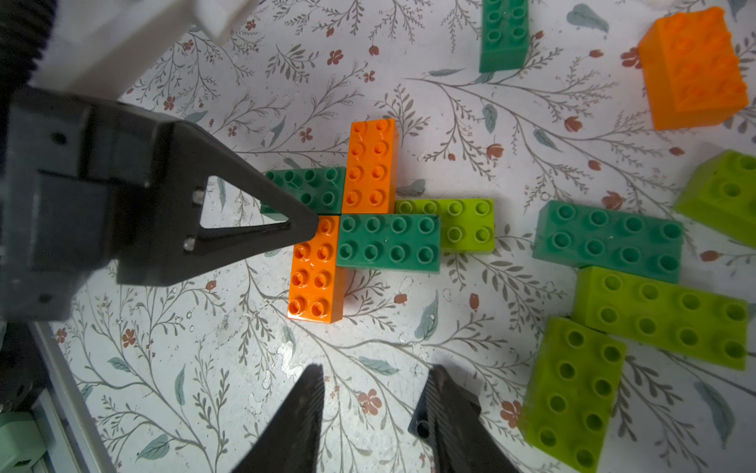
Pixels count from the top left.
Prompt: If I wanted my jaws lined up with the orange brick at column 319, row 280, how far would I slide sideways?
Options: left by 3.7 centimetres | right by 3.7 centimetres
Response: left by 3.7 centimetres

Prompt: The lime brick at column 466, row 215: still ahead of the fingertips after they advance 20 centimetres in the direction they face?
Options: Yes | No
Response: No

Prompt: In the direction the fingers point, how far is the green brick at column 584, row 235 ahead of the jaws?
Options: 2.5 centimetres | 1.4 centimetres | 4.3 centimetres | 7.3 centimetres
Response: 7.3 centimetres

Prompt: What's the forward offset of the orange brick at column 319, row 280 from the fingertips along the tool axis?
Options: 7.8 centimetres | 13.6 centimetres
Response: 7.8 centimetres

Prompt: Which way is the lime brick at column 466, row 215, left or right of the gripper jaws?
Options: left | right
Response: right

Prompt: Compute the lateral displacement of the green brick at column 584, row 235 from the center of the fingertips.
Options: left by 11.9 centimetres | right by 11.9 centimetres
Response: right by 11.9 centimetres

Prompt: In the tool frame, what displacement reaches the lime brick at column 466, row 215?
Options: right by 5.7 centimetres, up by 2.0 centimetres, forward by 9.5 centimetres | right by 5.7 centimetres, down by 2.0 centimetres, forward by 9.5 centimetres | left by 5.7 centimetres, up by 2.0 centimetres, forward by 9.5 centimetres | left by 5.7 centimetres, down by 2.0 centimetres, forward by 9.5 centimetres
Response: right by 5.7 centimetres, up by 2.0 centimetres, forward by 9.5 centimetres

